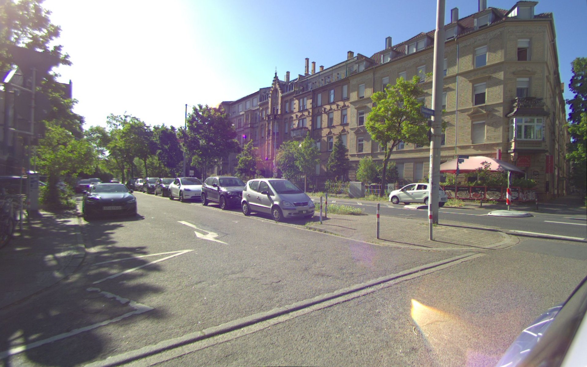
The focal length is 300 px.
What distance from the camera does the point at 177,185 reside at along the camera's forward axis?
21.5m

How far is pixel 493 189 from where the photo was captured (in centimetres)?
2298

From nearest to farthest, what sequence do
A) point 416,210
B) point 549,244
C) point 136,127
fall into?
point 549,244 → point 416,210 → point 136,127

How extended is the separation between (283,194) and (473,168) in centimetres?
2327

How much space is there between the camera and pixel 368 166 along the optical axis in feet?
112

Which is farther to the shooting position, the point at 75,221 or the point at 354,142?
the point at 354,142

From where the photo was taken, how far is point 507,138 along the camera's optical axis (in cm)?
2741

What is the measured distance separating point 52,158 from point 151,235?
36.8ft

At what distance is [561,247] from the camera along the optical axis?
22.3 ft

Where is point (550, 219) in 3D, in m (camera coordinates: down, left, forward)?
(1.45, -9.97, 11.60)

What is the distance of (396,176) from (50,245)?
32867 mm

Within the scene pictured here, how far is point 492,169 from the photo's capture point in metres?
27.7

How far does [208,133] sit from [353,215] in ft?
57.8

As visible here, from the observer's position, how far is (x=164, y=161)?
36.4 m

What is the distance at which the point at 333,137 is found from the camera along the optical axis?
4520cm

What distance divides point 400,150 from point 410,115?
13.1 meters

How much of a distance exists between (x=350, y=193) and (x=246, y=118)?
4236 centimetres

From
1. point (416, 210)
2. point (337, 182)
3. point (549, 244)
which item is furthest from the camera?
point (337, 182)

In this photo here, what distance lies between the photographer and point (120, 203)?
12209 mm

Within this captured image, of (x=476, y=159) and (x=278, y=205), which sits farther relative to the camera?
(x=476, y=159)

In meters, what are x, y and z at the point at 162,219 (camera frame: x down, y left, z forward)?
(1.45, 4.84, 11.54)

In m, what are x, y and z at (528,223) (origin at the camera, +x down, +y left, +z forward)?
(1.42, -8.17, 10.37)

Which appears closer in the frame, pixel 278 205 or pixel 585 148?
pixel 278 205
